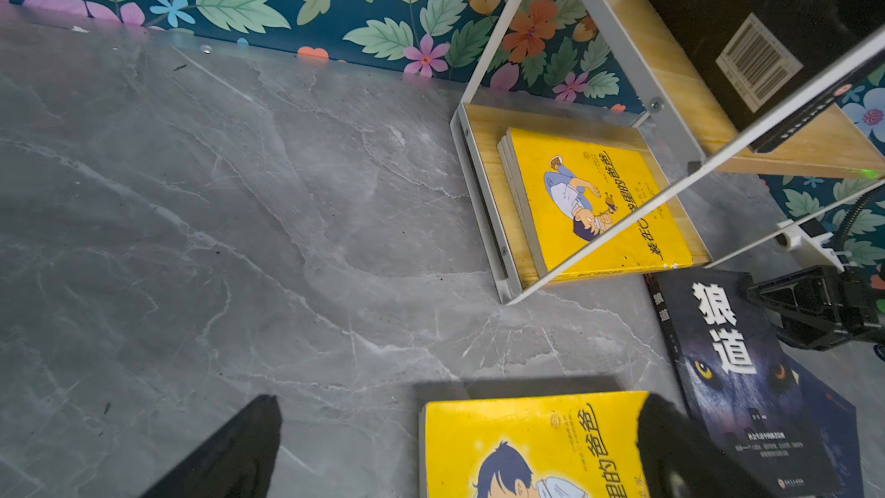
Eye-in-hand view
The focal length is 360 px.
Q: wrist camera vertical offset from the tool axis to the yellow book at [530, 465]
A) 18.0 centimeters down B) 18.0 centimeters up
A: A)
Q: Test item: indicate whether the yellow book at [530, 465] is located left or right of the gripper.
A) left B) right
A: B)
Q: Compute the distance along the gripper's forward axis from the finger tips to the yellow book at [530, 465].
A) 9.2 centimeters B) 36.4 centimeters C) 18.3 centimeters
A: A)
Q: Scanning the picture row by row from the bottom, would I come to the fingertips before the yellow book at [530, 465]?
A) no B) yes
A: A)
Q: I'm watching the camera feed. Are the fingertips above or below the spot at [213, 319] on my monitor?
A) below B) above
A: A)
